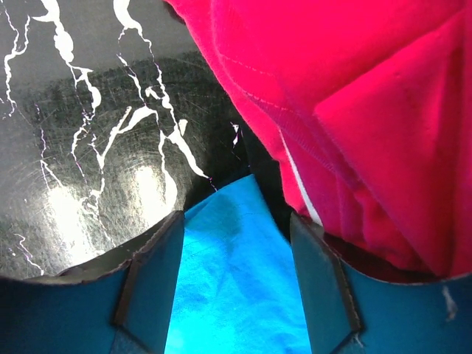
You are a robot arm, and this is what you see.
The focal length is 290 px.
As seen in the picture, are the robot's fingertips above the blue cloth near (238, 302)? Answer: yes
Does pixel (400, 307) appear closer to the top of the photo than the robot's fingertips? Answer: no
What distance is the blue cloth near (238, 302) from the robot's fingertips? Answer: 0.052 m
